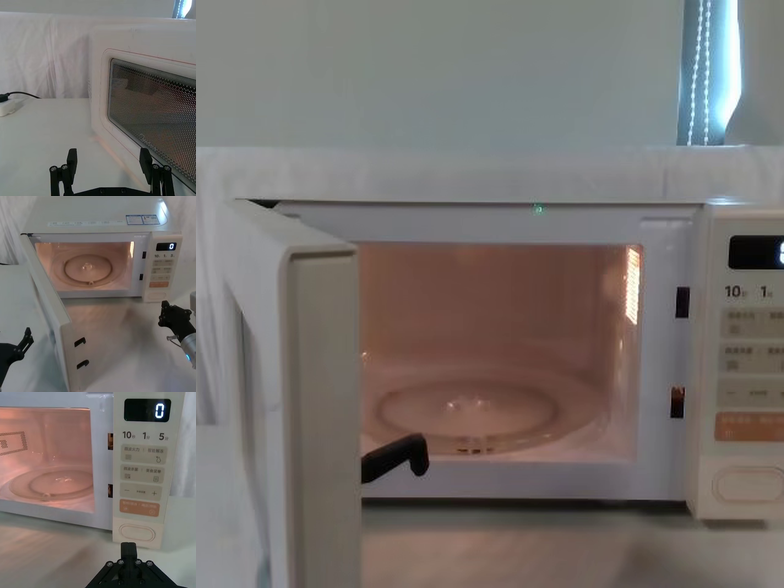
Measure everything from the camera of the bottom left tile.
Which is nearer to us in this shot, the control panel at (145, 474) or the button at (137, 533)? Answer in JSON.
=> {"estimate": "control panel"}
What depth does the camera see the orange key at (139, 506) at, in cm? Answer in JSON.
=> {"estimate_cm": 23.5}
Length of the orange key at (139, 506), in cm? Answer in JSON.
=> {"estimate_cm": 5.8}
